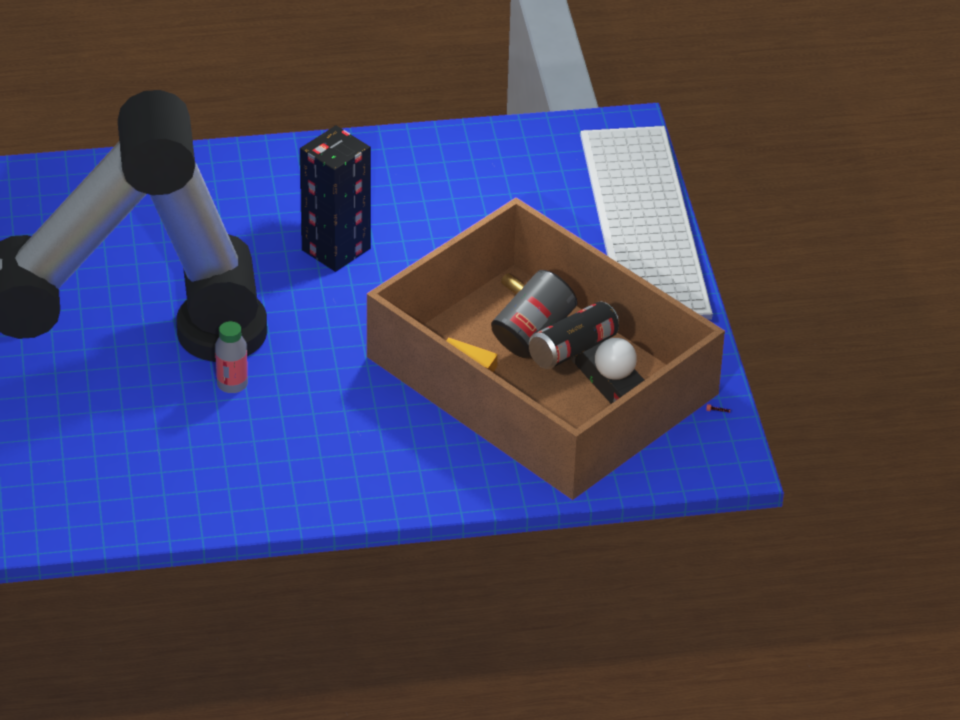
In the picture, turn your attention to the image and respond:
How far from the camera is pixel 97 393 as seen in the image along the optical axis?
14.611 ft

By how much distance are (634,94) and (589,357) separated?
2084 mm

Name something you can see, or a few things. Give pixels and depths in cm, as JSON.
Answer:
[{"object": "can", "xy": [574, 335], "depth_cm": 436.9}, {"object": "box", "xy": [335, 198], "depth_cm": 455.9}]

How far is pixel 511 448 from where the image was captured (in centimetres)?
436.6

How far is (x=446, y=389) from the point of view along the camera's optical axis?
173.68 inches

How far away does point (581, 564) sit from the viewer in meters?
5.50

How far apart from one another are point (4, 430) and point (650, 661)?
4.581 feet

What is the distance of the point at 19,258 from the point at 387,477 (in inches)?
22.98

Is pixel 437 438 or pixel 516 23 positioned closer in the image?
pixel 437 438

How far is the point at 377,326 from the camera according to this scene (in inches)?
175.61

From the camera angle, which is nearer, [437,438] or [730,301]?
[437,438]

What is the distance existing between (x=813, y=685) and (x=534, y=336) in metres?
1.21

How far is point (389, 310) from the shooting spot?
14.494ft

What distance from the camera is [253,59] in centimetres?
653.5

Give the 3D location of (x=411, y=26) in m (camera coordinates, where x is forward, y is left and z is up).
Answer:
(6.629, 0.142, 0.693)

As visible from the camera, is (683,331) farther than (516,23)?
No

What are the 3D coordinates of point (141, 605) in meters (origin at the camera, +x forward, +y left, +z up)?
(5.412, 0.574, -0.416)

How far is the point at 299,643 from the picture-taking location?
5.36m
